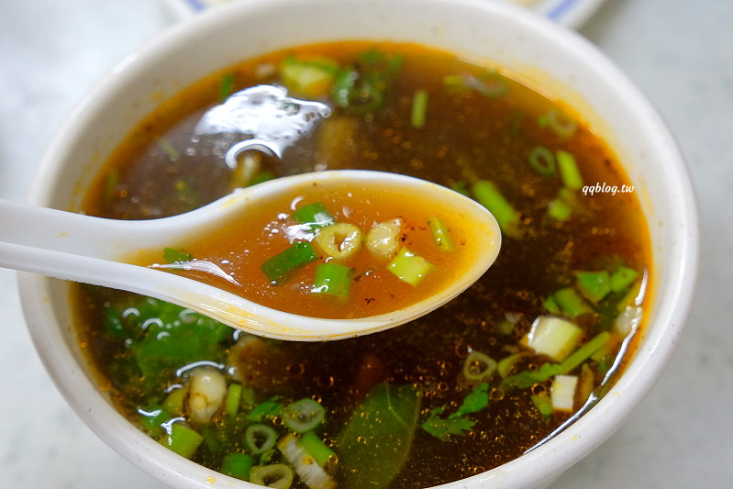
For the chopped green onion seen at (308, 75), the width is 1cm.
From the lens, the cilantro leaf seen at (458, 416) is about 21cm away.
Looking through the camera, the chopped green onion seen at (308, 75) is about 25cm away.
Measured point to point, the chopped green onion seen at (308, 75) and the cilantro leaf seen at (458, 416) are 9cm apart.
